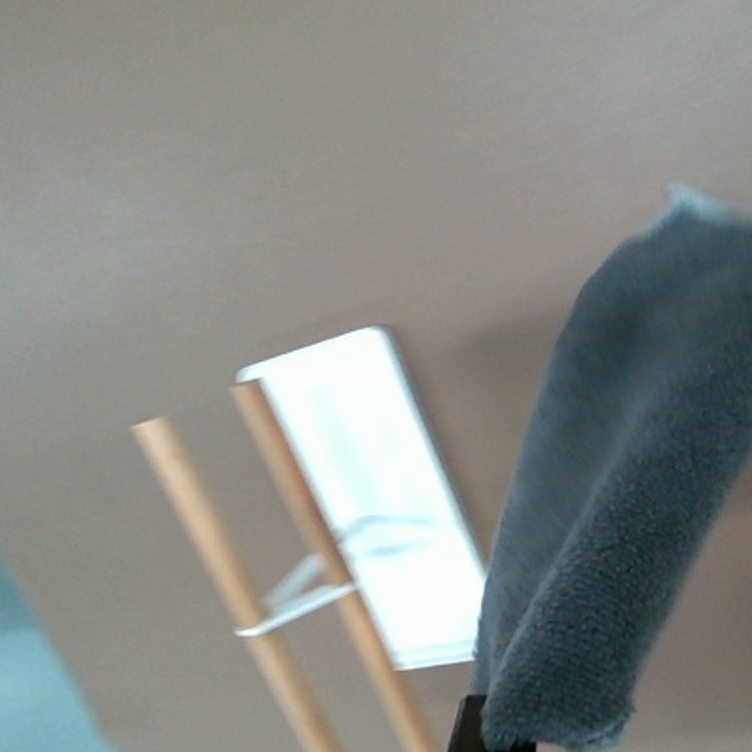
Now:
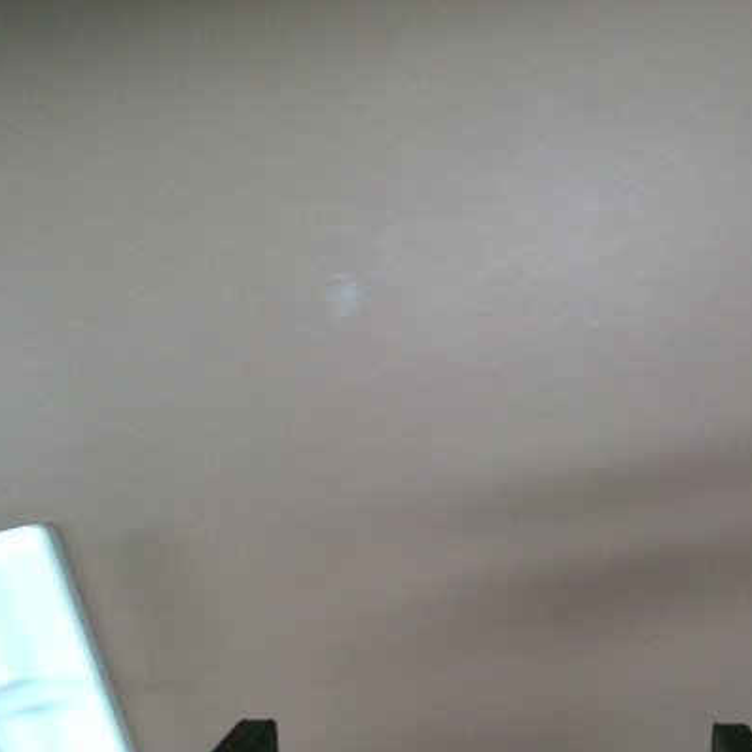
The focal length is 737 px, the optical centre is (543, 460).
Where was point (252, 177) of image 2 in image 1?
out of view
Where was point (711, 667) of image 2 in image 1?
out of view
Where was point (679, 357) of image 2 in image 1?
out of view
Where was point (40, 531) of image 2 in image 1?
[379, 334]
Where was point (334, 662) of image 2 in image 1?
out of view
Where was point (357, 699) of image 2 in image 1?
out of view
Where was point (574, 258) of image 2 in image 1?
out of view
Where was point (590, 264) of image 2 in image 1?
out of view
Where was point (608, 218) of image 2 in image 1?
out of view
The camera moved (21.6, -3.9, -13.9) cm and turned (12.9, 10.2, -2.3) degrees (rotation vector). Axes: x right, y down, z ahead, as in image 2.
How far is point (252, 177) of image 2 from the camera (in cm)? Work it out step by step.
Match in image 1: out of view, so can't triangulate
Depth by eye ≈ 51.5 cm
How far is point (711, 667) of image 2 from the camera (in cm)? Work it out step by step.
Match in image 1: out of view, so can't triangulate
Depth by eye ≈ 55.3 cm
